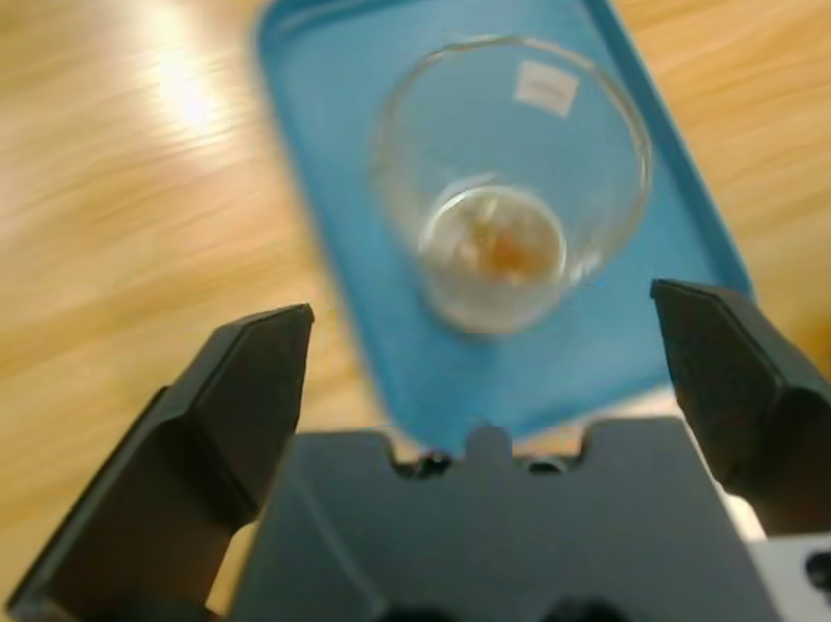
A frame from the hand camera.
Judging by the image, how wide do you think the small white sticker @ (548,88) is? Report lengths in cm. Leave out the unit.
2.8
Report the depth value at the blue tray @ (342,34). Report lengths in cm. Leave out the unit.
21.0
